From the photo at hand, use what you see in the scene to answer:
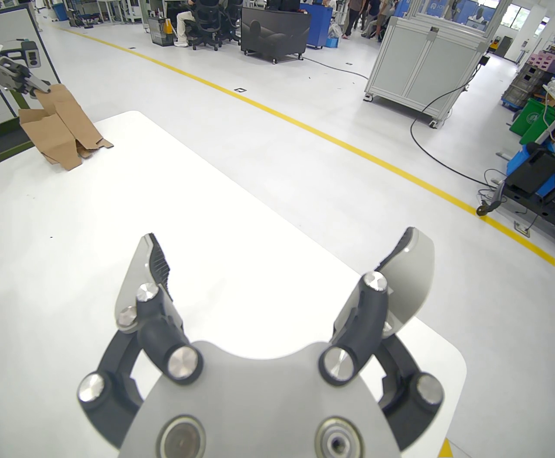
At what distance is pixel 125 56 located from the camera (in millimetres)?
2224

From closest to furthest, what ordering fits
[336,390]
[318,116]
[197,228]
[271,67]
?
[336,390]
[197,228]
[318,116]
[271,67]

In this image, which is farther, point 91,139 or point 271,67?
point 271,67

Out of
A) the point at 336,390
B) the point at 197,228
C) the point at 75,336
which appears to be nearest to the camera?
the point at 336,390

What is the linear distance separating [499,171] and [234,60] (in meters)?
3.311

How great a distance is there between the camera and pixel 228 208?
0.430m

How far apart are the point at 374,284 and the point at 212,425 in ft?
0.209

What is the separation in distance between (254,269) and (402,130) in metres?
2.472

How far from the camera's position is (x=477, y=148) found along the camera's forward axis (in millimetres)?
2128

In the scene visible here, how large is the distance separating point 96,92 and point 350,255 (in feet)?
7.780

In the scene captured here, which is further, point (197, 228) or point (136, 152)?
point (136, 152)

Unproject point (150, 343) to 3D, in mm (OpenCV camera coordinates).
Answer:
(-41, 42, 65)

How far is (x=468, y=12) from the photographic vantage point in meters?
2.812

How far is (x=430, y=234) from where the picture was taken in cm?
127.0

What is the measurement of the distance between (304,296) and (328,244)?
857 mm

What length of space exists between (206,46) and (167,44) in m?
0.568

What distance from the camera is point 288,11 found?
2401mm

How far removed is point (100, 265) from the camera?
12.98 inches

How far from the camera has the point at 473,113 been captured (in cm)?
282.4

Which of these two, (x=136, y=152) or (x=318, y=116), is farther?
(x=318, y=116)

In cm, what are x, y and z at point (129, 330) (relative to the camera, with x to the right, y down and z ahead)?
(-5.5, 4.3, 7.5)

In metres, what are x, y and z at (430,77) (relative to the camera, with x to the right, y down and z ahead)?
(1.670, -1.480, 2.087)

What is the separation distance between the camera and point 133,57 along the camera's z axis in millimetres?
2227
